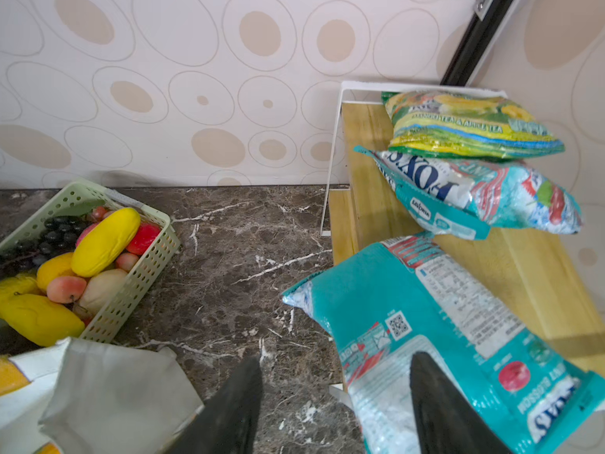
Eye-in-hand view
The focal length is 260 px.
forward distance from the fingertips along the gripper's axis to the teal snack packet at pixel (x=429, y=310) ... 5.3 cm
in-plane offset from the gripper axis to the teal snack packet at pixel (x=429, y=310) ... 5.6 cm to the right and 2.8 cm down
